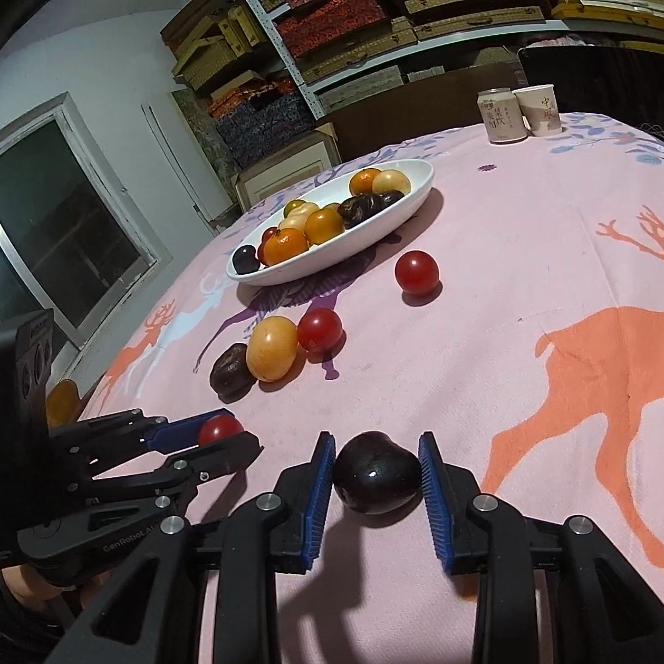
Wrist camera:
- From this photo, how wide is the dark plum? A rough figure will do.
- The width of the dark plum is 32 mm.
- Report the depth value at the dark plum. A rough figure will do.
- Measured from the camera, the dark plum is 108 mm away.
